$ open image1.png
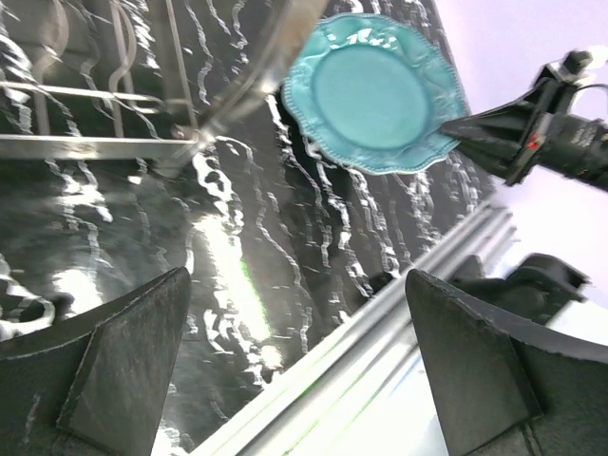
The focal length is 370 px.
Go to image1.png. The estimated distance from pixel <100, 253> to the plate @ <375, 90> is 32 cm.
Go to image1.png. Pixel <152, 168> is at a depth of 28 cm.
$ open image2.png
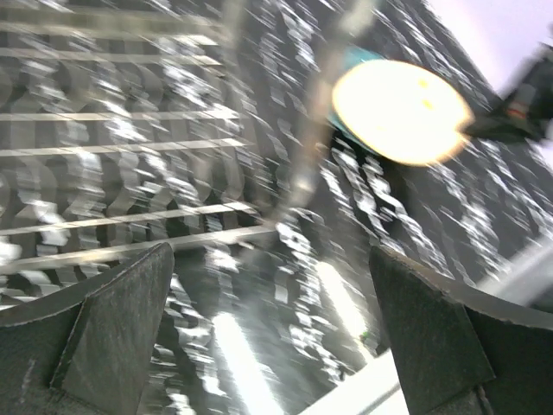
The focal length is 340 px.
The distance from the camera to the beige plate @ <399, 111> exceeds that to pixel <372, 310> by 10 cm.
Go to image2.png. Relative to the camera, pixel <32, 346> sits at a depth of 6 cm.
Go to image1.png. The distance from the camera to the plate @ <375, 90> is 41 cm.
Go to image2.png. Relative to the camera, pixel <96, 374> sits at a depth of 8 cm.
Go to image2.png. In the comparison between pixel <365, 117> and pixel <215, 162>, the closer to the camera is pixel <215, 162>.
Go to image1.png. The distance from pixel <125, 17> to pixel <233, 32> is 10 cm.
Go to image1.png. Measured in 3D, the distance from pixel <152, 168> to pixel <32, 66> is 9 cm.
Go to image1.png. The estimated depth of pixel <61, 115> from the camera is 24 cm.
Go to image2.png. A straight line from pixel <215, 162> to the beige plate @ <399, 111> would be 31 cm long.
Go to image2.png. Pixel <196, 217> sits 40 cm from the camera.
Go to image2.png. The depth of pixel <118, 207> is 38 cm.
